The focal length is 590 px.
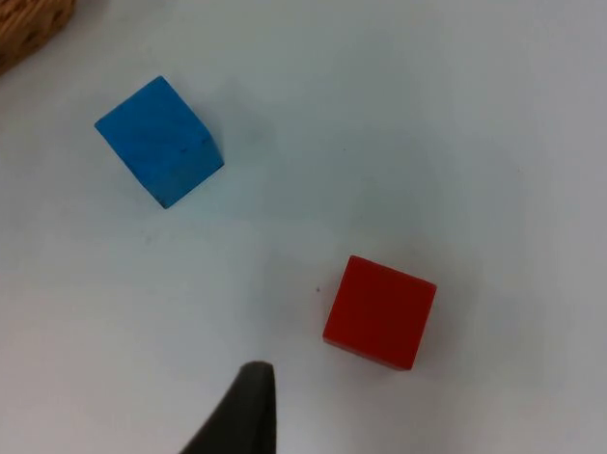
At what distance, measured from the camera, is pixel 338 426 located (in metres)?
0.340

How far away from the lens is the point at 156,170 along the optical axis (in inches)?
13.27

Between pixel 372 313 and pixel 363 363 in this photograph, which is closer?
pixel 372 313

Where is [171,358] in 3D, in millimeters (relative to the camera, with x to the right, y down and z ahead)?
(-80, 80, 355)

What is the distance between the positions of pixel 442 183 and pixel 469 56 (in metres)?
0.092

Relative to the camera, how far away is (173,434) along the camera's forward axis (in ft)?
1.125

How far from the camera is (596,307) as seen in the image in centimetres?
35.3

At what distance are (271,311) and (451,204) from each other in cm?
13.2

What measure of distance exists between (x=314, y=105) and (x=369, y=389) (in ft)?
0.614

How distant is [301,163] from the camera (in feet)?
1.262

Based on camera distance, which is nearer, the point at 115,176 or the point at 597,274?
the point at 597,274

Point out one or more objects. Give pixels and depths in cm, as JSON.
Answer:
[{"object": "red cube", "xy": [379, 310], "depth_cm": 30.8}]

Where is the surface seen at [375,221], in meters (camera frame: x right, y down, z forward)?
(0.046, -0.004, 0.372)

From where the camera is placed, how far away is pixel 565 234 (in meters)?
0.365

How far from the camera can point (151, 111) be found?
1.133 feet

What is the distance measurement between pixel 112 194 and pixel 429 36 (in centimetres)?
23.7

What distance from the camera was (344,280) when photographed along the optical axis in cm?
31.3

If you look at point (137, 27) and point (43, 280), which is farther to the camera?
point (137, 27)
